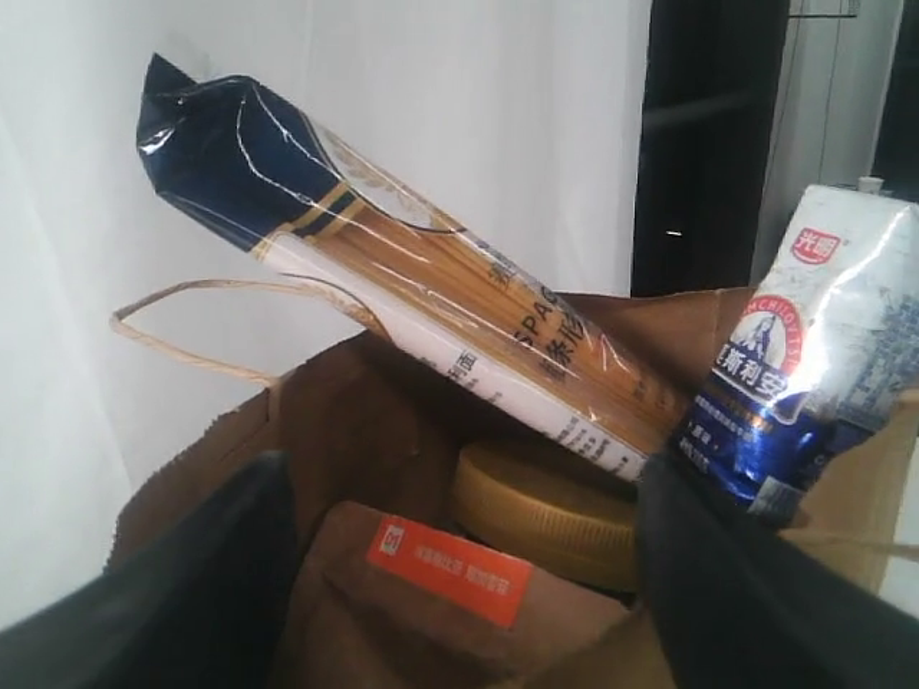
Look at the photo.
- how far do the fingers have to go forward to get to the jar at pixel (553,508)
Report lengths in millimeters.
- about 78 mm
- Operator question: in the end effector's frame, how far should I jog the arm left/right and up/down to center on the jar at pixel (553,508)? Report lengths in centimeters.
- right: 2.7 cm, then down: 5.8 cm
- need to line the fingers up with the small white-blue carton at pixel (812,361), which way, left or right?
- right
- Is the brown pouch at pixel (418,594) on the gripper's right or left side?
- left
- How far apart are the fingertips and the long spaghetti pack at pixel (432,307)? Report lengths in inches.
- about 4.1 in
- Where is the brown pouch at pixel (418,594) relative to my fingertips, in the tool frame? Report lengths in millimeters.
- left: 13 mm, then down: 74 mm, then forward: 60 mm
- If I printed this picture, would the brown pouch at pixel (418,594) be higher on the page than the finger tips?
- no
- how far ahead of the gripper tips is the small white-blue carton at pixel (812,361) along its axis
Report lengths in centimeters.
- about 8.6 cm
